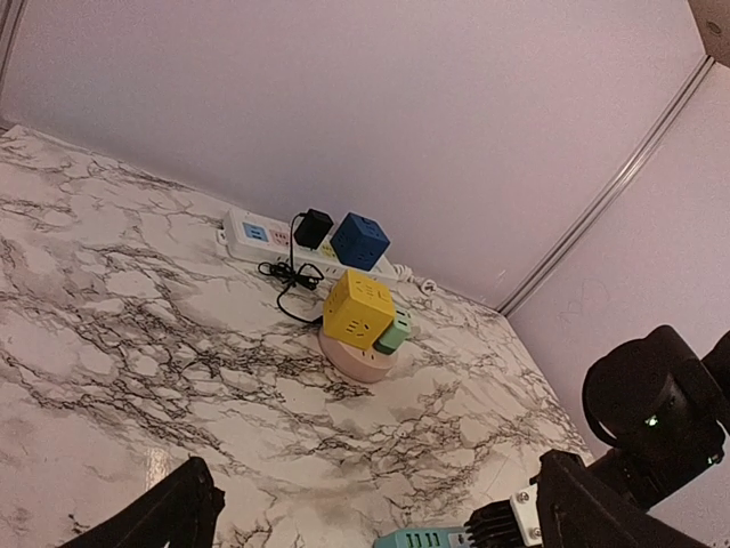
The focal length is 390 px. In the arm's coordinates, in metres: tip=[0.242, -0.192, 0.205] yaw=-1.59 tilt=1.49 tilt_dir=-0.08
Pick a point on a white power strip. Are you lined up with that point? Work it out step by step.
White power strip: at (257, 239)
Spot straight below the gripper: below the picture
Offset right in the picture ≈ -0.064 m
Offset up in the picture ≈ 0.392 m
Picture right, in the arm's axes = (cos(yaw), sin(yaw)) = (cos(-1.59), sin(-1.59)) = (-0.019, -1.000)
Picture up, in the arm's axes = (-sin(yaw), cos(yaw)) = (1.000, -0.019)
Move = offset right × picture right + offset up × picture up = -0.064 × (-0.019, -1.000) + 0.392 × (1.000, -0.019) = (0.393, 0.057) m
New position = tip + move = (0.242, -0.192) + (0.393, 0.057) = (0.635, -0.135) m
Distance to move = √(0.393² + 0.057²) = 0.397 m
Lined up (within 0.02 m)? 0.397 ≥ 0.02, so no
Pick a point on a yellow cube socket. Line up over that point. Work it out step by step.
Yellow cube socket: at (358, 305)
Spot straight below the gripper: below the picture
Offset right in the picture ≈ 0.065 m
Offset up in the picture ≈ 0.284 m
Picture right, in the arm's axes = (cos(yaw), sin(yaw)) = (cos(-1.59), sin(-1.59)) = (-0.019, -1.000)
Picture up, in the arm's axes = (-sin(yaw), cos(yaw)) = (1.000, -0.019)
Move = offset right × picture right + offset up × picture up = 0.065 × (-0.019, -1.000) + 0.284 × (1.000, -0.019) = (0.283, -0.070) m
New position = tip + move = (0.242, -0.192) + (0.283, -0.070) = (0.525, -0.262) m
Distance to move = √(0.283² + (-0.070)²) = 0.292 m
Lined up already (within 0.02 m)? 0.292 ≥ 0.02, so no
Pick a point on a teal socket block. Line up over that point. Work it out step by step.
Teal socket block: at (396, 333)
Spot straight below the gripper: below the picture
Offset right in the picture ≈ 0.127 m
Offset up in the picture ≈ 0.298 m
Picture right, in the arm's axes = (cos(yaw), sin(yaw)) = (cos(-1.59), sin(-1.59)) = (-0.019, -1.000)
Picture up, in the arm's axes = (-sin(yaw), cos(yaw)) = (1.000, -0.019)
Move = offset right × picture right + offset up × picture up = 0.127 × (-0.019, -1.000) + 0.298 × (1.000, -0.019) = (0.296, -0.133) m
New position = tip + move = (0.242, -0.192) + (0.296, -0.133) = (0.538, -0.325) m
Distance to move = √(0.296² + (-0.133)²) = 0.325 m
Lined up already (within 0.02 m)? 0.325 ≥ 0.02, so no
